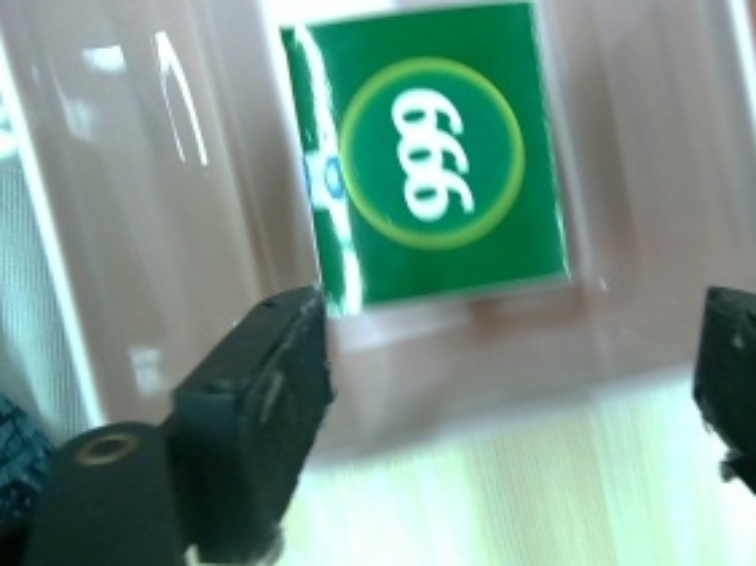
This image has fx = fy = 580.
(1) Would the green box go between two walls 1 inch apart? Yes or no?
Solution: no
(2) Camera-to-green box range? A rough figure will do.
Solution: about 6 inches
